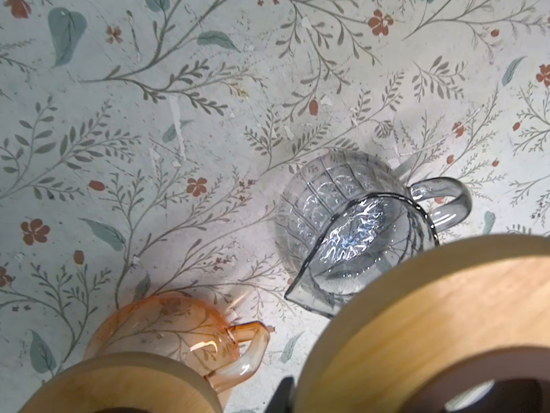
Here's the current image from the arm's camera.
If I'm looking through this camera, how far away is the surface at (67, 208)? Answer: roughly 264 mm
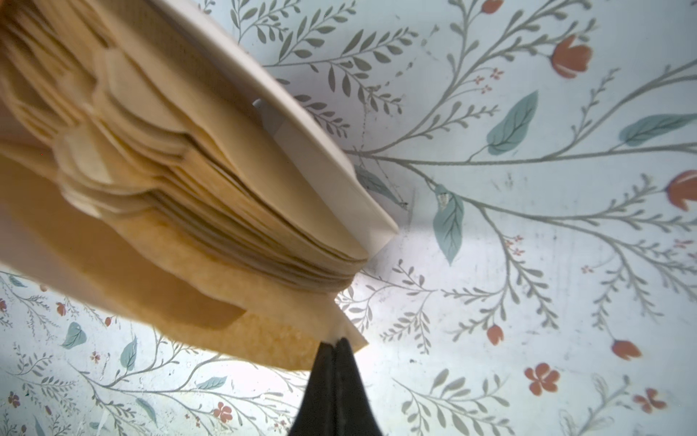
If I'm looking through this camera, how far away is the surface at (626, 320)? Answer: roughly 119 mm
